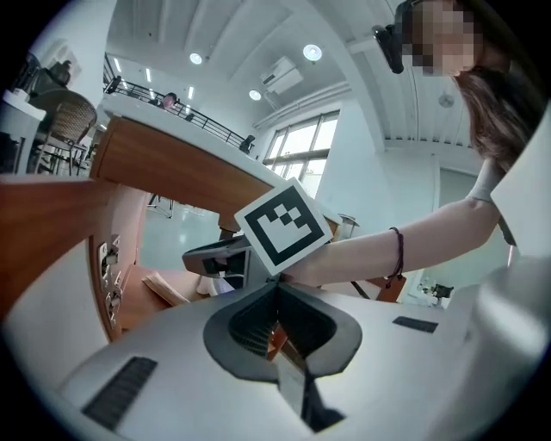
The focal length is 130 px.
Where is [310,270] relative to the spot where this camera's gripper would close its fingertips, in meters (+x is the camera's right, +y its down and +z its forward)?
(0.026, 0.000, 0.016)

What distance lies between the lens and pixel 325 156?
3.289m

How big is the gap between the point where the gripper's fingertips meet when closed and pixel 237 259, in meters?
0.056

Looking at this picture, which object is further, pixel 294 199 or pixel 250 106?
pixel 250 106

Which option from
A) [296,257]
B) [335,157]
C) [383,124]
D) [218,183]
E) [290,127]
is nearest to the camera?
[296,257]

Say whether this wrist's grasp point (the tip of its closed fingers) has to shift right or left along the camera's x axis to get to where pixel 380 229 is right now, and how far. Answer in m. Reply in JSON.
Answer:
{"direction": "right", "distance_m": 1.733}

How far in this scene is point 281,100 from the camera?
4359 millimetres

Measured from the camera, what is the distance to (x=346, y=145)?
2.569 meters

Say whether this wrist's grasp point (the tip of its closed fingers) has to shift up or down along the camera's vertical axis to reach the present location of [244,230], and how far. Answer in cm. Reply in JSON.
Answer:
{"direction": "up", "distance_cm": 4.3}

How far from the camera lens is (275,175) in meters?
0.222

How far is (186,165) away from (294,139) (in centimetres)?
534.4

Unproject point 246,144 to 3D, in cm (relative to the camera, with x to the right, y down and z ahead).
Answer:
(-12.1, -29.8, 47.5)

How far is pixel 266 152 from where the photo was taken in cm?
541.2

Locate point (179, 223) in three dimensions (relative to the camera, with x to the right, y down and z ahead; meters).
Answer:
(-1.054, 0.057, 1.221)

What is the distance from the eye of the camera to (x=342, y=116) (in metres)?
2.763

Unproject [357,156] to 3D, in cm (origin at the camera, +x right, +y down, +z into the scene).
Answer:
(171.1, -131.2, 234.1)

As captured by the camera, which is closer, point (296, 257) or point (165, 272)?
point (296, 257)

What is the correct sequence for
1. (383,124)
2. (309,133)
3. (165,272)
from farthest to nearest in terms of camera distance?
1. (309,133)
2. (383,124)
3. (165,272)

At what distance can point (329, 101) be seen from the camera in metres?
3.184

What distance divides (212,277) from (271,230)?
98 millimetres

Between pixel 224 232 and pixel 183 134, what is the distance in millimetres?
289

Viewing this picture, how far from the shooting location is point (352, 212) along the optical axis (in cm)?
224.4

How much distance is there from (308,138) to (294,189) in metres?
4.829

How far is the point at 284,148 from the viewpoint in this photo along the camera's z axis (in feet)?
15.597

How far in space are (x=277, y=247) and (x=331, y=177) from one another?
3.026m

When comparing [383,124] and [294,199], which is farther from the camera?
[383,124]

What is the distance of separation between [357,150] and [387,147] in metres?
0.642
